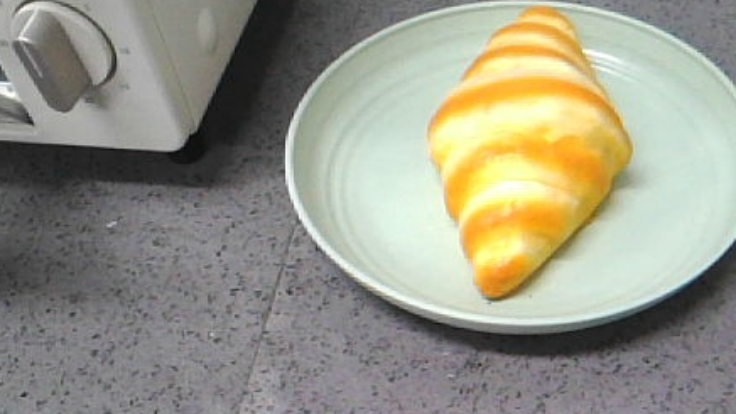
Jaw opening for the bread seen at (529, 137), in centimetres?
About 8.6cm, judging by the image.

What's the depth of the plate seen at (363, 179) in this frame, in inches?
Somewhere near 14.4in.

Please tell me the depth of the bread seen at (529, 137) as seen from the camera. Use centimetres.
It's about 32.2cm away.

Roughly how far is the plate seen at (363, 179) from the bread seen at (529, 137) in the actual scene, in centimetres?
Approximately 8.3cm.

